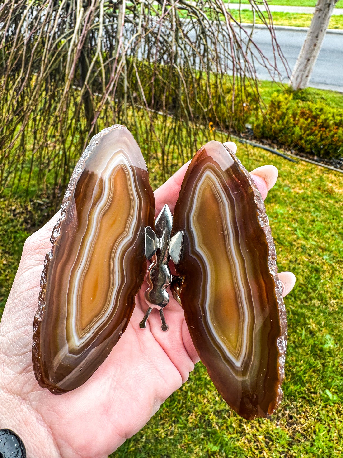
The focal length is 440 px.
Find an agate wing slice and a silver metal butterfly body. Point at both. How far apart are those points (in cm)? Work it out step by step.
Agate wing slice: pixel (232, 281), depth ≈ 18.5 cm
Silver metal butterfly body: pixel (160, 262), depth ≈ 19.2 cm
Offset in the image plane ≈ 3.2 cm
Depth offset = 19.2 - 18.5 = 0.7 cm
Straight-line distance = √(offset in the image plane² + depth offset²) = √(3.2² + 0.7²) = 3.3 cm
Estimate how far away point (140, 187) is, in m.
0.198
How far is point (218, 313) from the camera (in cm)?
18.6
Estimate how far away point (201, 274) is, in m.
0.191
